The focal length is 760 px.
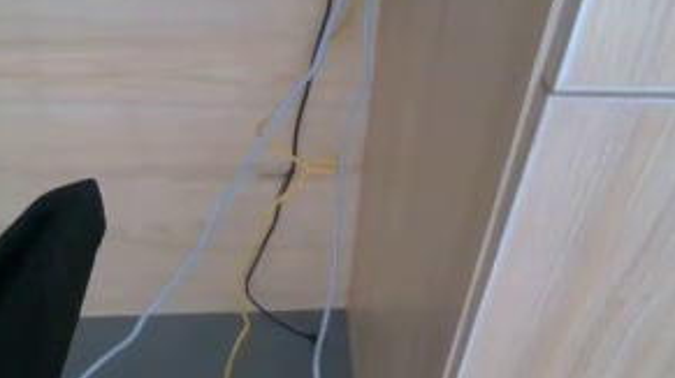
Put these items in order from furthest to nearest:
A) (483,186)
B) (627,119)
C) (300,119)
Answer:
1. (300,119)
2. (483,186)
3. (627,119)

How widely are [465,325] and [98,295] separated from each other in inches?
34.30

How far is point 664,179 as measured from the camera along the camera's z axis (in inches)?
17.42

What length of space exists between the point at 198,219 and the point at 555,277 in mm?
747

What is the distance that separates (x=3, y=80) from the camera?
98.3cm

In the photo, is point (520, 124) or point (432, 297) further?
point (432, 297)

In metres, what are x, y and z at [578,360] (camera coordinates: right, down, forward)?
(0.179, 0.129, 0.568)

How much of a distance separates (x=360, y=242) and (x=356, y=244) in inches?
2.79

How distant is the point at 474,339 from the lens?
21.29 inches

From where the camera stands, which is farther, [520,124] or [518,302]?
[518,302]

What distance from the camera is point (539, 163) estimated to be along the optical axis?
0.428m

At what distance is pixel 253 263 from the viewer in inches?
48.39

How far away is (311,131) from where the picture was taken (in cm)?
105.5

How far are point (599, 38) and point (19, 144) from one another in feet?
2.858

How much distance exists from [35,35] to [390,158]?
0.457 meters

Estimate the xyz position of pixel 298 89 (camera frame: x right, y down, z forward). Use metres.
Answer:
(-0.050, -0.123, 1.012)

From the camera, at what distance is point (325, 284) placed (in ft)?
4.151

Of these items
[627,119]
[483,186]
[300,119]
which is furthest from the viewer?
[300,119]

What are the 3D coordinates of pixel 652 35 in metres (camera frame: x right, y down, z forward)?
(0.151, -0.072, 0.376)

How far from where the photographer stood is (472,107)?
0.509 metres

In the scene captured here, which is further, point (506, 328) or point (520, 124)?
point (506, 328)

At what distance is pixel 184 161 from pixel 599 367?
67.3 centimetres

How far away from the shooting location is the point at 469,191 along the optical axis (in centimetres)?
51.3
